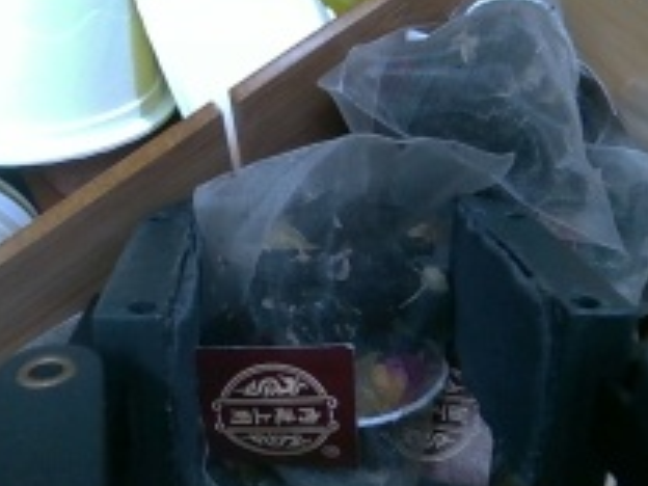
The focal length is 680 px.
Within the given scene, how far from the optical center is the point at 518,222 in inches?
3.38

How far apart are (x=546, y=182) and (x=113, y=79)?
0.243 feet

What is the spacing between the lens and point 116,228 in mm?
100

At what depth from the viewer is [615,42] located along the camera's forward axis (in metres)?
0.121

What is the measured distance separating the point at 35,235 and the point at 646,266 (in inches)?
3.65

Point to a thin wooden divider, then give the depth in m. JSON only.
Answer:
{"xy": [82, 216], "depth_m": 0.094}

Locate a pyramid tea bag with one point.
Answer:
[331,216]

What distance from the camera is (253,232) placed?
0.086 m

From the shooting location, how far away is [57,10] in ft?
0.354

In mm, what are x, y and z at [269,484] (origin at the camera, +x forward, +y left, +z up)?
(86, 7, -30)

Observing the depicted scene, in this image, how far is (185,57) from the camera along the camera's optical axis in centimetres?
11.3

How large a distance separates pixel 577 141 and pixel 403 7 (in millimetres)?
34

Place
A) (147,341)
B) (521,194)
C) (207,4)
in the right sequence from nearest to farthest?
(147,341), (521,194), (207,4)

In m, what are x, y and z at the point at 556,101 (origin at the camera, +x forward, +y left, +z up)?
(0.100, -0.034, 0.021)

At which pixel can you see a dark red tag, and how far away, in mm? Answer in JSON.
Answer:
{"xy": [275, 403], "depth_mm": 83}

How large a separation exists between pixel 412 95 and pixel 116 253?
0.154 feet

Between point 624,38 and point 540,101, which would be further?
point 624,38

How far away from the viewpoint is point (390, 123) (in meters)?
0.088

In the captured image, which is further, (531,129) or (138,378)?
(531,129)

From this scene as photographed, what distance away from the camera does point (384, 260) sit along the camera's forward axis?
0.090 metres
